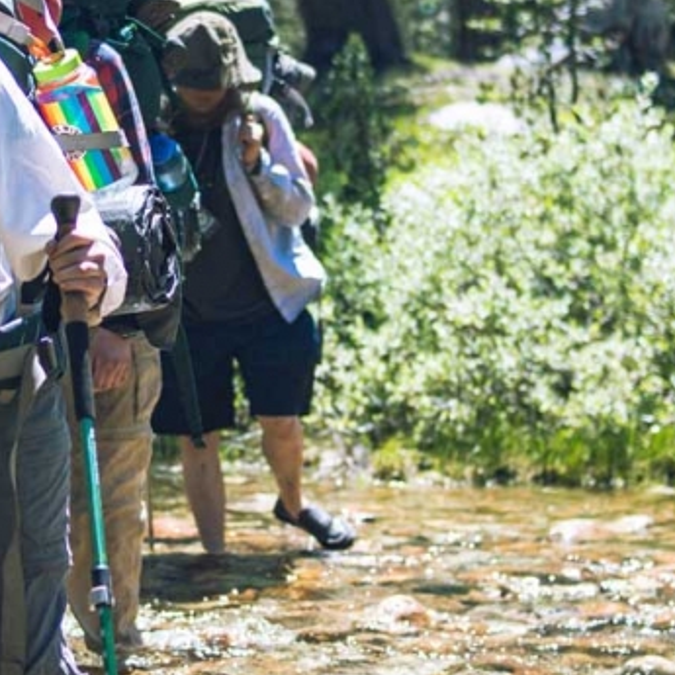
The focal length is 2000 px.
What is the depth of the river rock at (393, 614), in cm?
698.8
